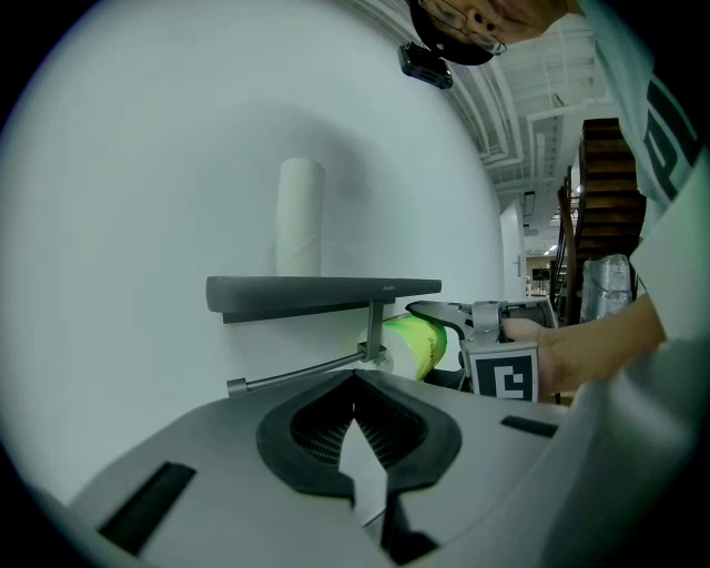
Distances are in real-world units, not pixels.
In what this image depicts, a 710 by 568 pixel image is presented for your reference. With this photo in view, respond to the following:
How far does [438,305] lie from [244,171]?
298 mm

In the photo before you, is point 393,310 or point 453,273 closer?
point 393,310

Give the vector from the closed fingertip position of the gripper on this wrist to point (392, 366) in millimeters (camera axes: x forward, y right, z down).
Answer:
(74, 36, 44)

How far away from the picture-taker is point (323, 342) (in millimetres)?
226

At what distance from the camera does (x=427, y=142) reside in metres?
0.435

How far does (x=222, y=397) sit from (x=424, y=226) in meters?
0.493

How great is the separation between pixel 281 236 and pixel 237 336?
0.123 metres

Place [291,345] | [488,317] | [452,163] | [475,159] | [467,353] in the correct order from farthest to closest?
[475,159] > [452,163] > [291,345] > [488,317] > [467,353]

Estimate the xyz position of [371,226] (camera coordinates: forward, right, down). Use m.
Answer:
(0.276, 0.028, -0.098)

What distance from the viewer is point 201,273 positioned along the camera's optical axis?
0.134 m

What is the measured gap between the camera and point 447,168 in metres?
0.537

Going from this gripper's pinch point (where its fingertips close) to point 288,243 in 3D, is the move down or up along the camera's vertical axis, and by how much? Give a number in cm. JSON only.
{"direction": "up", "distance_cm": 8.5}

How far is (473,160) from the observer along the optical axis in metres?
0.976

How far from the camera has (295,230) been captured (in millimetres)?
121

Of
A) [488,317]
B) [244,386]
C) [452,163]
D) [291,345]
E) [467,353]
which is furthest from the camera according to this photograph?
[452,163]

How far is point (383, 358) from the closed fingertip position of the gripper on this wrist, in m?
0.091

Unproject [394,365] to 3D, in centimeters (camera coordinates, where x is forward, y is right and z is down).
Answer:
(18.3, 4.6, 9.6)

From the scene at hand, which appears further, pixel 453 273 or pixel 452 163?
pixel 452 163

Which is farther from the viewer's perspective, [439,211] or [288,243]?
[439,211]

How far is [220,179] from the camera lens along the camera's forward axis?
135mm

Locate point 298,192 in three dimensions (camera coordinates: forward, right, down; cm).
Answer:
(11.8, -4.4, -7.2)

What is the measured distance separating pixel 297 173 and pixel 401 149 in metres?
0.360

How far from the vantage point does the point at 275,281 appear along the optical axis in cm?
9.7

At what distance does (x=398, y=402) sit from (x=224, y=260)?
0.193 metres

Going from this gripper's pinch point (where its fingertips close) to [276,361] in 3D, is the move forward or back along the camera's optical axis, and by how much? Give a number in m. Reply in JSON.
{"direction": "forward", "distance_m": 0.074}

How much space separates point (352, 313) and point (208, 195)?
0.788 feet

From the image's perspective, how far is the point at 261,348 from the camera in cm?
17.4
